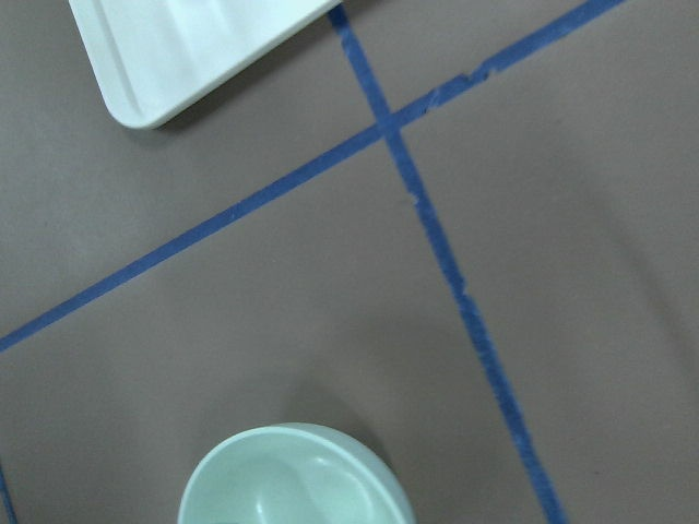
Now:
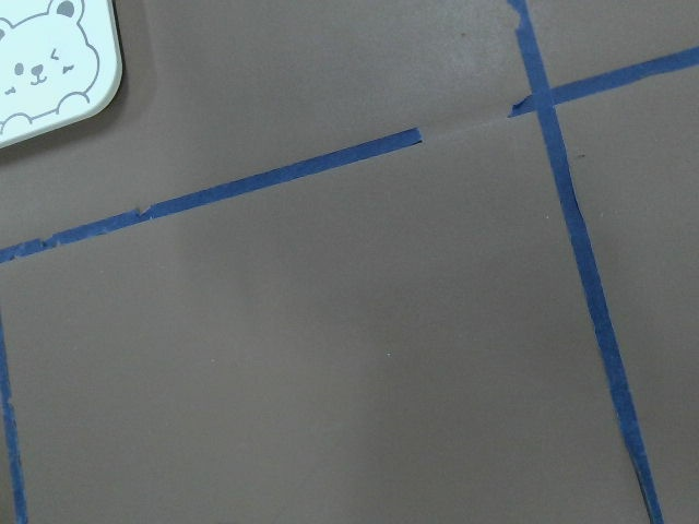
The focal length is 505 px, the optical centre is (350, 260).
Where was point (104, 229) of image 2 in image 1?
[566, 30]
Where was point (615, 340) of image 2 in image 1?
out of view
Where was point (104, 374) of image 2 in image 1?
[616, 220]
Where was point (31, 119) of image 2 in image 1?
out of view
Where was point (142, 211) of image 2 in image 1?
out of view
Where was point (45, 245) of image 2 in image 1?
[471, 80]
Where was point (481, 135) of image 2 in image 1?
out of view
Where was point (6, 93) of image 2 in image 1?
out of view
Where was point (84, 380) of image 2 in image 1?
[584, 235]
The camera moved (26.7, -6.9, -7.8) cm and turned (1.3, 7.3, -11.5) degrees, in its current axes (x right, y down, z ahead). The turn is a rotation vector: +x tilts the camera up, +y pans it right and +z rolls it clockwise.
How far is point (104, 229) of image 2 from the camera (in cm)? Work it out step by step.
In image 1: (566, 30)
Lens distortion: small
Without the rotation = (566, 30) rotated by (-1.3, -7.3, 11.5) degrees = (530, 93)
Parallax in x = 530 - 104 = 426 px
Pixels from centre = 530 - 350 = 180 px
Depth = (focal length · move right - pixels from centre · move ahead) / parallax = (505 · 26.7 - 180 · (-7.8)) / 426 = (13483.5 - (-1404)) / 426 = 14887.5 / 426 = 34.9 cm
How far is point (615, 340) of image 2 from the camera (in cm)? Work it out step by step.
In image 1: out of view, so can't triangulate
Depth ≈ 27.5 cm
